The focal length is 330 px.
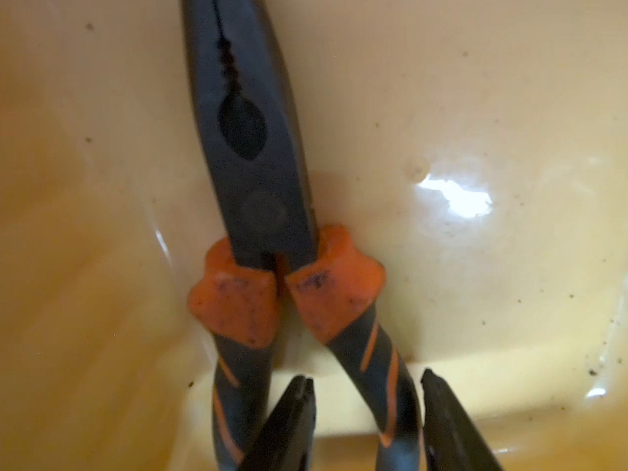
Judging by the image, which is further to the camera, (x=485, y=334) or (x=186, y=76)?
(x=485, y=334)

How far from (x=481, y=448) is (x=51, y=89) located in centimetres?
10.7

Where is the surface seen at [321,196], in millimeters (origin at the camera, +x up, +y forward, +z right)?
(9, 79, 2)

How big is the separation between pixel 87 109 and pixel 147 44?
18 mm

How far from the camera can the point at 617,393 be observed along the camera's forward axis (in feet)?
0.333

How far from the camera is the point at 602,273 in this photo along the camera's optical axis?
87 millimetres

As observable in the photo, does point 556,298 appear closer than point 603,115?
No

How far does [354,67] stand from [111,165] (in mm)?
56

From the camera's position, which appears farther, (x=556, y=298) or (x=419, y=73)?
(x=556, y=298)

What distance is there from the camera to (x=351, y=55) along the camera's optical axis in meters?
0.063

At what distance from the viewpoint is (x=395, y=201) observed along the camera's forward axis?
7.8cm

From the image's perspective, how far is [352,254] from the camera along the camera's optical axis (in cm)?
7.9

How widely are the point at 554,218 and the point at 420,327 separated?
4.7 centimetres

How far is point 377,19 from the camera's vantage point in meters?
0.060

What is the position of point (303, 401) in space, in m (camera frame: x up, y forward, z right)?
(-0.041, 0.093, -0.002)

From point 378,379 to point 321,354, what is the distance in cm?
2.3

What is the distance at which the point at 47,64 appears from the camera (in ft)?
0.225

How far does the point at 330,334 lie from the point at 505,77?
6.7cm

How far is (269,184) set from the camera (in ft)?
0.225

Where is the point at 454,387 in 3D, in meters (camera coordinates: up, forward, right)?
(-0.049, 0.112, 0.049)

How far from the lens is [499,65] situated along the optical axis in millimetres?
61
